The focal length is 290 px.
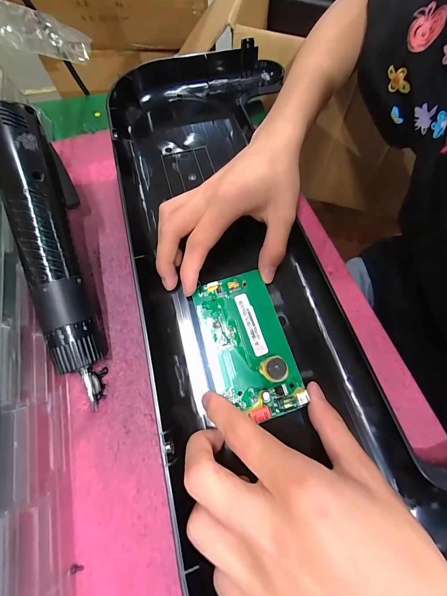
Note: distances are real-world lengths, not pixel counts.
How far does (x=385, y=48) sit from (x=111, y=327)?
363 mm

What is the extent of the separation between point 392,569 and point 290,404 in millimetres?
86

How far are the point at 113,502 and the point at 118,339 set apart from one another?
0.100m

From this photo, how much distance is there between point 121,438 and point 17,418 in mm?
63

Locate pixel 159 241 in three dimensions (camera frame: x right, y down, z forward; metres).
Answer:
(-0.048, -0.048, 0.223)

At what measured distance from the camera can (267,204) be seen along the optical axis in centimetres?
21.8

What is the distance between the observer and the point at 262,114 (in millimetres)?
317

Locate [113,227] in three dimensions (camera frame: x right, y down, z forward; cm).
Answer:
(-10.2, -7.1, 27.1)

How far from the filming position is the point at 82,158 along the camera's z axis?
0.296 metres

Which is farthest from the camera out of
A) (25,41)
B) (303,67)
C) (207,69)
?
(207,69)

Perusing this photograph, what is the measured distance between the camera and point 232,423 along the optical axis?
183 millimetres

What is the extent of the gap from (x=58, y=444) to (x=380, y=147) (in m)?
0.518

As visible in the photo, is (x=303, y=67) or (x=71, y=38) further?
(x=303, y=67)

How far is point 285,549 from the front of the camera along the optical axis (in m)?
0.143

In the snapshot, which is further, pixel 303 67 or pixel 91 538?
pixel 303 67

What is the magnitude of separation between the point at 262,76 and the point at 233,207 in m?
0.249

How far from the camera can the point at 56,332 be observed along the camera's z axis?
20.9 centimetres

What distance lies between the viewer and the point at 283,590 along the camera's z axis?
143mm

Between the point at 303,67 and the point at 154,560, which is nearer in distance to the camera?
the point at 154,560

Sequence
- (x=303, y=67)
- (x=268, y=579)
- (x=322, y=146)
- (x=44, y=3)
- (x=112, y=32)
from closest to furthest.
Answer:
(x=268, y=579)
(x=303, y=67)
(x=322, y=146)
(x=44, y=3)
(x=112, y=32)

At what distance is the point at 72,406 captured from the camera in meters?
0.227

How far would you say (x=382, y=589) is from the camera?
0.131 meters

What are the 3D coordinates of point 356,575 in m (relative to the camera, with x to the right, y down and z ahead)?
(0.055, 0.107, 0.133)
